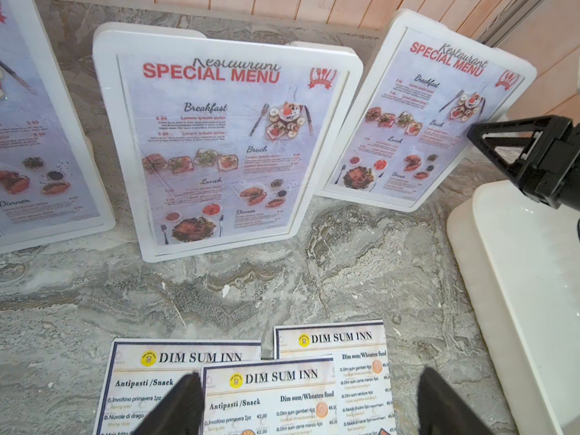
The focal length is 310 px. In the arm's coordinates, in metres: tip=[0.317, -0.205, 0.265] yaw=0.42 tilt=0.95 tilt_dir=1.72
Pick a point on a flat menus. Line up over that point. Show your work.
Flat menus: pixel (286, 403)
Where the gripper would land: (222, 367)
Offset right in the image ≈ 0.067 m
Offset up in the image ≈ -0.032 m
Image right, in the arm's axes = (cos(yaw), sin(yaw)) = (cos(0.42), sin(0.42)) = (0.913, 0.408)
Image up, in the arm's axes = (-sin(yaw), cos(yaw)) = (-0.408, 0.913)
Move = offset right · image right + offset up · image up = 0.067 · (0.913, 0.408) + (-0.032) · (-0.408, 0.913) = (0.074, -0.002) m
Target = tip + move = (0.317, -0.205) + (0.074, -0.002) = (0.391, -0.207) m
Distance to move = √(0.074² + (-0.002)²) = 0.074 m
Lined up already (within 0.02 m)? 0.074 ≥ 0.02, so no
